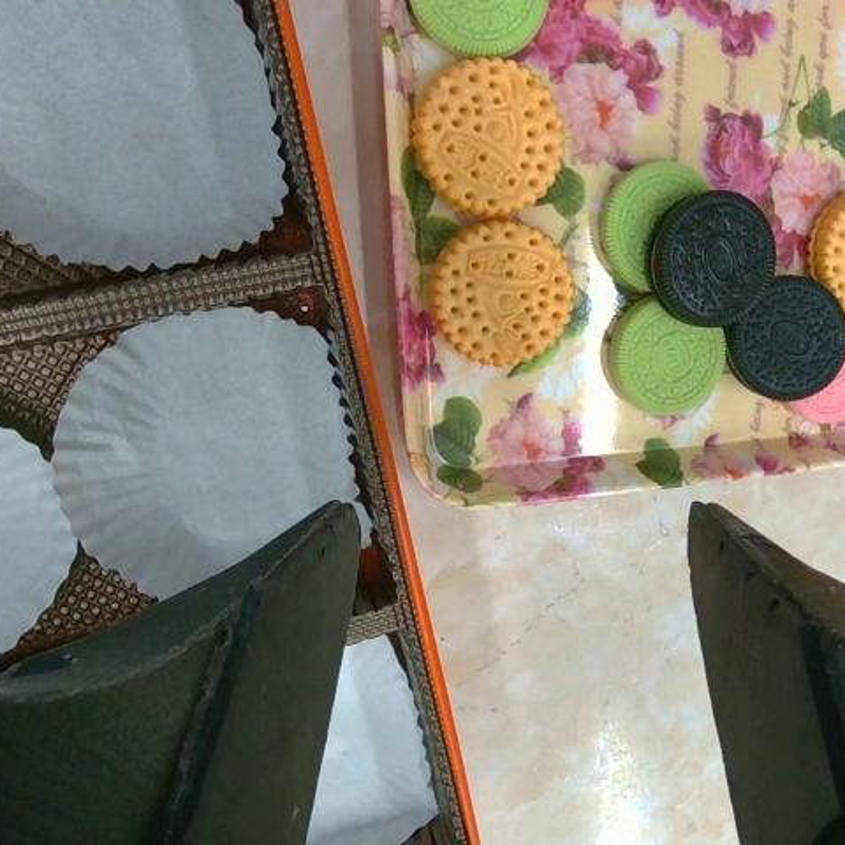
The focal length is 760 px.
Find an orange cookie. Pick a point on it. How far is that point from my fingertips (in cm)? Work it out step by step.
Where the fingertips would meet: pixel (521, 522), depth ~ 14.9 cm
Orange cookie: pixel (484, 131), depth ~ 23.7 cm
Ahead = object depth - fingertip depth = 23.7 - 14.9 = 8.8 cm
Right of the fingertips ~ -1.1 cm
Down from the fingertips ~ -11.0 cm
Total distance = sqrt(ahead**2 + right**2 + down**2) = sqrt(8.8**2 + (-1.1)**2 + (-11.0)**2) = 14.1 cm
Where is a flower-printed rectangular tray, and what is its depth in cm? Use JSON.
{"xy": [780, 92], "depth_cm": 27.5}
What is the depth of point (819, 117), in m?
0.282
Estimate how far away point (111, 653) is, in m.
0.078
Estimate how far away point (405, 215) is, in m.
0.236
